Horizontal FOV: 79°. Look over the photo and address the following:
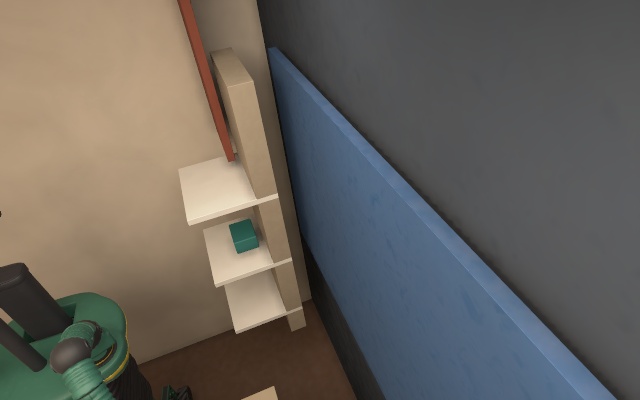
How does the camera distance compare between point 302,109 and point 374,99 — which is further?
point 302,109

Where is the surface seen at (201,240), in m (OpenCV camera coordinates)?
(-0.641, 0.219, 2.101)

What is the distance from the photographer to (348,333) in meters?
1.830

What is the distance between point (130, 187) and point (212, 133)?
0.450 metres

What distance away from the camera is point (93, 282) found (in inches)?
78.95

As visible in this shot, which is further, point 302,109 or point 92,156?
point 92,156

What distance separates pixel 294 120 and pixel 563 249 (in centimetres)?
98.6

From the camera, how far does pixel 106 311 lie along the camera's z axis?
1.519 meters

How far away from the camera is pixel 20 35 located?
1.316m

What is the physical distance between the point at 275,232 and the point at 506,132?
115.0cm

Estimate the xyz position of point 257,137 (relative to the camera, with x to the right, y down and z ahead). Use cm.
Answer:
(-20.2, -20.2, 125.4)

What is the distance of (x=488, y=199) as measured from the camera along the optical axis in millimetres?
535

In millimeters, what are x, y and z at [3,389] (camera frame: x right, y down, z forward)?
(-1069, 640, 1312)

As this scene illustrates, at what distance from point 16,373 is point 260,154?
1.145m

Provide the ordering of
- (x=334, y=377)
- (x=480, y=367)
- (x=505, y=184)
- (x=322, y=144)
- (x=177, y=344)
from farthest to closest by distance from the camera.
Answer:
(x=177, y=344), (x=334, y=377), (x=322, y=144), (x=480, y=367), (x=505, y=184)

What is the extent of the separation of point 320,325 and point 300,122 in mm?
1741

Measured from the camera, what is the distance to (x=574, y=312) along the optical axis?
44.9 cm

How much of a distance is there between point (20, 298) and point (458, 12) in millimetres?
1578

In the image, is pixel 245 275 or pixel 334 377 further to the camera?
pixel 334 377

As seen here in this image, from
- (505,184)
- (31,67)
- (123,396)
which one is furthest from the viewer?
(123,396)

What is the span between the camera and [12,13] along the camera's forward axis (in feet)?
4.183

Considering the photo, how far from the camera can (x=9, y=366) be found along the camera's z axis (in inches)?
54.18

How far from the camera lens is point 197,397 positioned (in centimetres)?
230.2
